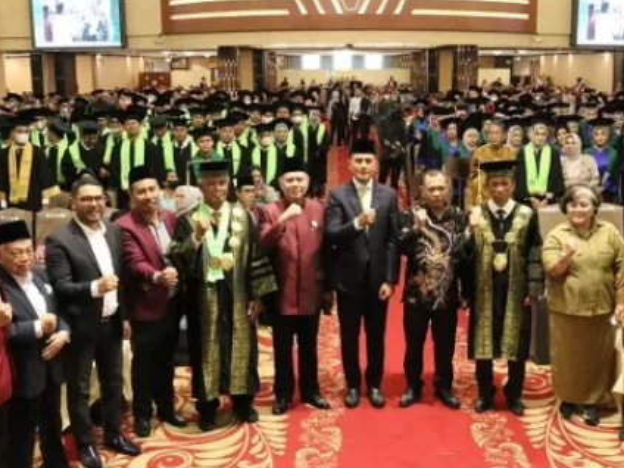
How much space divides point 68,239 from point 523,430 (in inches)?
112

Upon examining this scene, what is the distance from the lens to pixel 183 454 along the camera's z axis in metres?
4.57

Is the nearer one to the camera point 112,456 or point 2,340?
point 2,340

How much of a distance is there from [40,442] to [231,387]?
1.09 meters

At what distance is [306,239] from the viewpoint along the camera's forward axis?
15.9ft

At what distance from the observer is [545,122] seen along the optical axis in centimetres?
923

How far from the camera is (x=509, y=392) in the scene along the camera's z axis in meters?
5.00

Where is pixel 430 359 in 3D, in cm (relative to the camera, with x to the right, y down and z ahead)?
(90, 95, 591)

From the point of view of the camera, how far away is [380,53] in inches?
1239

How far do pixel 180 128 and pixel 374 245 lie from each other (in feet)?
17.9

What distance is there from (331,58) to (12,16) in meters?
13.7

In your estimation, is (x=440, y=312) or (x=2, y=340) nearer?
(x=2, y=340)

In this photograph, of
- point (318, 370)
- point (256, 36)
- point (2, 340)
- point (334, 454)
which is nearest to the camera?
point (2, 340)

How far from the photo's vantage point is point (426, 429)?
4.74 m

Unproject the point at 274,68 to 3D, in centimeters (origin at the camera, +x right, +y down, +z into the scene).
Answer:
(-121, -540, 2583)

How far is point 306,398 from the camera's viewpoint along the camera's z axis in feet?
17.0

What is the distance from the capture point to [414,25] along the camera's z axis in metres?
20.5

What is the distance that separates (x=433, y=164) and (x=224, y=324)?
6167 mm

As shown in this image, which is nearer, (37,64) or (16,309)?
(16,309)

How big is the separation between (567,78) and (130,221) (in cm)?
2561

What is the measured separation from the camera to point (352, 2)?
20.4m

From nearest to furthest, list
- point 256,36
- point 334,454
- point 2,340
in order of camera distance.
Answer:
point 2,340
point 334,454
point 256,36

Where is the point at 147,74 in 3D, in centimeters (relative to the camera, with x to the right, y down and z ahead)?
(-622, -608, 3054)
